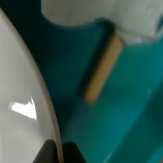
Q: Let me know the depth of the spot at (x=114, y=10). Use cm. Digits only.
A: 10.1
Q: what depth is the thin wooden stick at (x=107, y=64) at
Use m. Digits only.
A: 0.111
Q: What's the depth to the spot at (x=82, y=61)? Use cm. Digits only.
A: 11.5
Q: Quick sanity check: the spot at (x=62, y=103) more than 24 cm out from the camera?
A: No
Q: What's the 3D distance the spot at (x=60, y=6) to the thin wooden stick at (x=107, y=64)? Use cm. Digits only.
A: 3.5
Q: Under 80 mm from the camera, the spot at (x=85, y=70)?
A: No
